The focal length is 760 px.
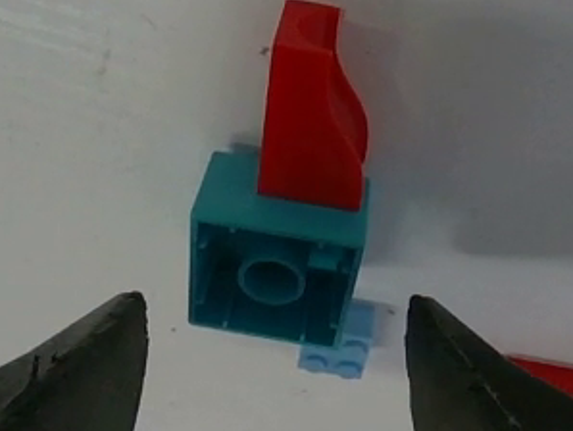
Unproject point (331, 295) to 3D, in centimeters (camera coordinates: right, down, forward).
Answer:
(0.9, 1.6, 14.8)

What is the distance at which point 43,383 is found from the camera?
0.318 ft

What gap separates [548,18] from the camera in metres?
0.125

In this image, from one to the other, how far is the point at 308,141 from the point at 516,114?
4.0 cm

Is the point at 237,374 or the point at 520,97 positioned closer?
the point at 520,97

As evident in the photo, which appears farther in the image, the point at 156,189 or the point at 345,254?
the point at 156,189

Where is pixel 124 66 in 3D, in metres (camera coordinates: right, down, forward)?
(-0.031, -0.028, 0.144)

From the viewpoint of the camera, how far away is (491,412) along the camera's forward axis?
0.087m

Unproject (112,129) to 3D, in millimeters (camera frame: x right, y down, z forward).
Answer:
(-35, -17, 155)

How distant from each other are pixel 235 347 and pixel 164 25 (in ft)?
0.302

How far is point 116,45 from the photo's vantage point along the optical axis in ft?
0.462

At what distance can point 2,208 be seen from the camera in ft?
0.575

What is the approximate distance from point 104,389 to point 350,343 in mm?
69

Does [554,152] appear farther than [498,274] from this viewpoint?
No

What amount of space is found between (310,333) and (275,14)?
0.062 m

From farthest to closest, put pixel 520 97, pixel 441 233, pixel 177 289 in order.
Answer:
pixel 177 289 > pixel 441 233 > pixel 520 97

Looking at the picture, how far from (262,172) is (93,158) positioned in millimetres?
44

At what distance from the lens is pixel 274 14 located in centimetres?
13.2

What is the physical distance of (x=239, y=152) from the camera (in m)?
0.154

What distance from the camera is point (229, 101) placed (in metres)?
0.146

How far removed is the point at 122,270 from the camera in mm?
184

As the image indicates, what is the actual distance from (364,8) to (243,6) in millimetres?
21

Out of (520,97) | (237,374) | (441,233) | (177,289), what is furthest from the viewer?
(237,374)
